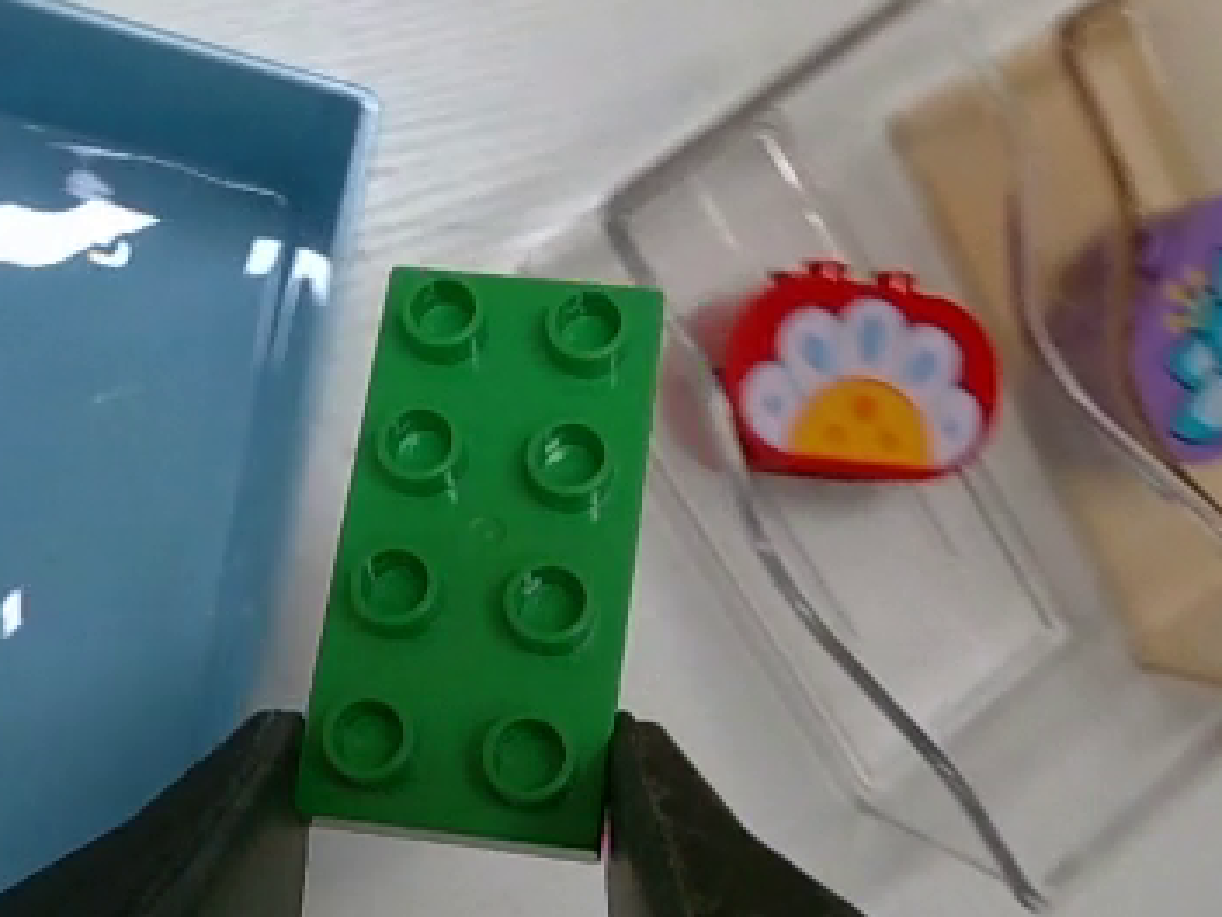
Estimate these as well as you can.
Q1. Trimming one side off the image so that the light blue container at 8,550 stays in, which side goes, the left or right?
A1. Right.

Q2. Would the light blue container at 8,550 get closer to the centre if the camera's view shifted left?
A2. Yes.

